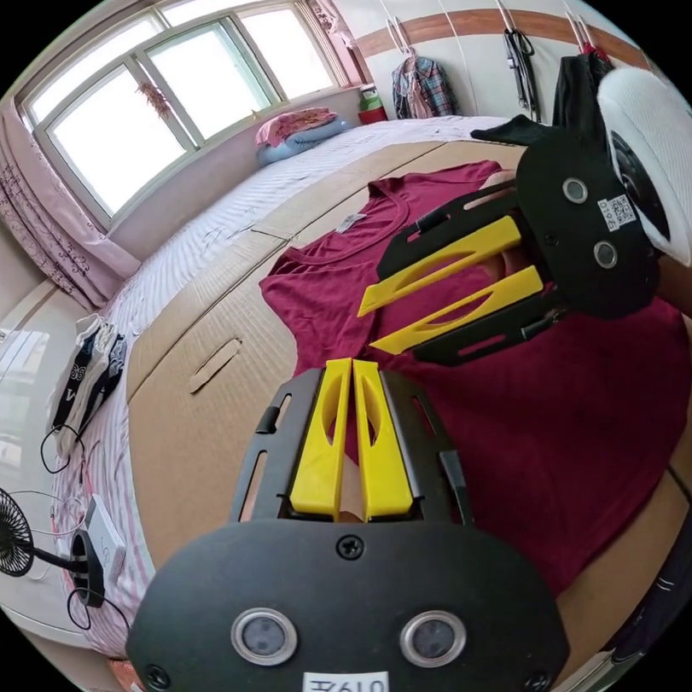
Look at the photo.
(1) Please tell me the depth of the point at (188, 491) as seen from the camera. Answer in a sentence.
Solution: From the lens, the point at (188, 491) is about 28.2 centimeters away.
(2) Please tell me the depth of the point at (234, 187) as seen from the camera. Answer in a sentence.
Solution: From the lens, the point at (234, 187) is about 206.2 centimeters away.
(3) Please tell me the depth of the point at (511, 433) as seen from the camera. Answer in a sentence.
Solution: From the lens, the point at (511, 433) is about 19.6 centimeters away.
(4) Please tell me the depth of the point at (272, 309) as seen from the camera. Answer in a sentence.
Solution: From the lens, the point at (272, 309) is about 43.7 centimeters away.
(5) Please tell me the depth of the point at (169, 188) as seen from the camera. Answer in a sentence.
Solution: From the lens, the point at (169, 188) is about 182.1 centimeters away.
